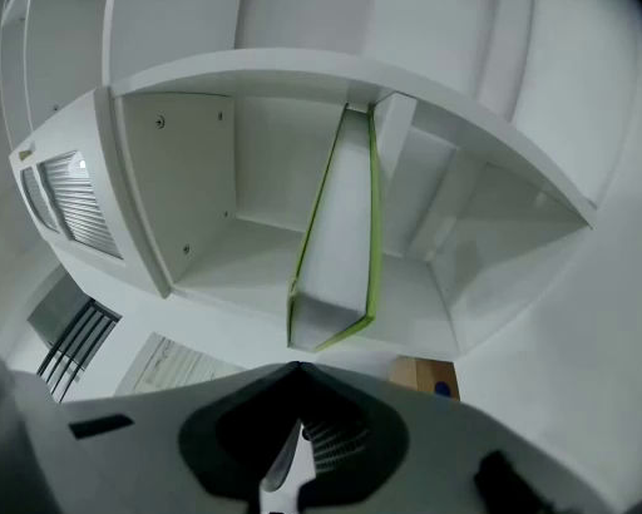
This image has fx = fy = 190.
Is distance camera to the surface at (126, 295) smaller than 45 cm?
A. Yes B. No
B
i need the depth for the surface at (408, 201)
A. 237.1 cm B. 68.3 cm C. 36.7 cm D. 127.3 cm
C
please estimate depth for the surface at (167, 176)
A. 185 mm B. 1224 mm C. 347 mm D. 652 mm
A
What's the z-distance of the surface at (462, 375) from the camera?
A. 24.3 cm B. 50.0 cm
A
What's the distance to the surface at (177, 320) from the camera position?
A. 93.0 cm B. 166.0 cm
A
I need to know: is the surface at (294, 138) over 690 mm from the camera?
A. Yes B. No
B
